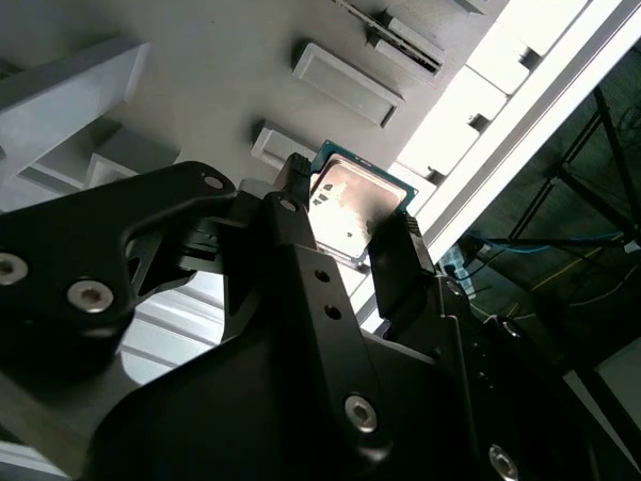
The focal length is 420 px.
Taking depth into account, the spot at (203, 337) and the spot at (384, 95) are 23 centimetres apart.
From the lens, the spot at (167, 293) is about 31 centimetres away.
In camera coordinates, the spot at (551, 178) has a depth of 117 centimetres.
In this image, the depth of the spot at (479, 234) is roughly 128 centimetres.
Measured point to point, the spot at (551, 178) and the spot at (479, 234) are 25 centimetres apart.
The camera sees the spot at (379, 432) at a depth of 6 centimetres.
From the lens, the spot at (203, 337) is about 33 centimetres away.
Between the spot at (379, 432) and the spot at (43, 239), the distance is 6 centimetres.
